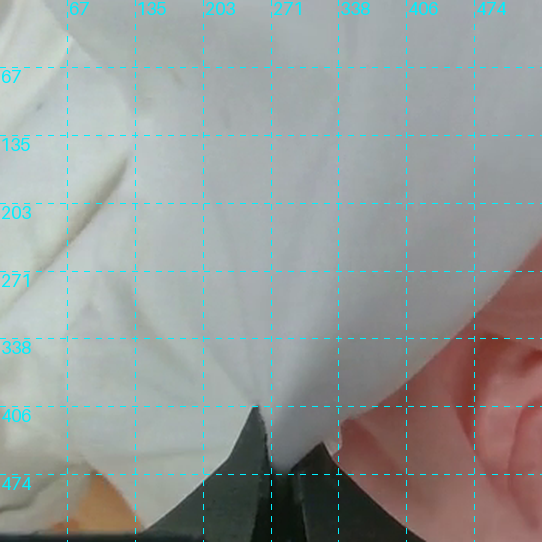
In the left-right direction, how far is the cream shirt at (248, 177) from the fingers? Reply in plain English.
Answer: Something like 1 cm to the left.
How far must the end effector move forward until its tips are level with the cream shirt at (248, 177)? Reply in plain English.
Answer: Roughly 6 cm.
